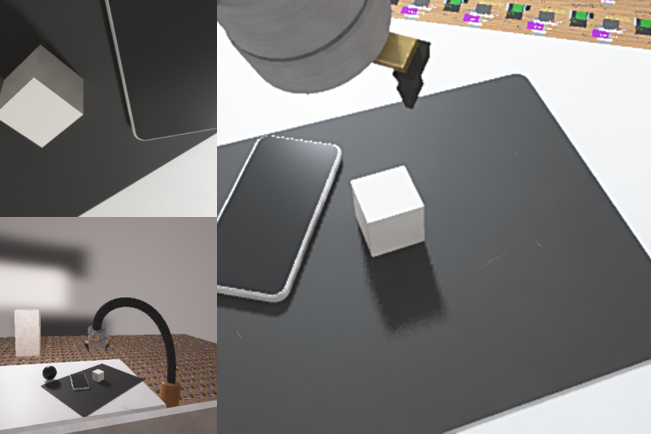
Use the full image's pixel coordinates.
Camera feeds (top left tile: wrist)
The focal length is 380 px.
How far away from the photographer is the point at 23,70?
0.248m

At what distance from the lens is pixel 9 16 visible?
0.791 ft

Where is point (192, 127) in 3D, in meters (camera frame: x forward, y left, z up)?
(0.298, -0.065, -0.014)

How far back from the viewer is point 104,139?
0.313 m

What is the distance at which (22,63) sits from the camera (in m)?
0.260

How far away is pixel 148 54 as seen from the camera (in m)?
0.255

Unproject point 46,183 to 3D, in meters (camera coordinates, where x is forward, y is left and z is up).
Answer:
(0.343, 0.057, -0.069)

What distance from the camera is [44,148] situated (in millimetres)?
316

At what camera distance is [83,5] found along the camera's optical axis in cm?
24.0

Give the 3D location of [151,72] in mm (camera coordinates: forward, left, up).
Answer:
(264, -29, 25)

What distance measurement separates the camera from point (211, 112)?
290mm

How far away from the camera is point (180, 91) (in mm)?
276
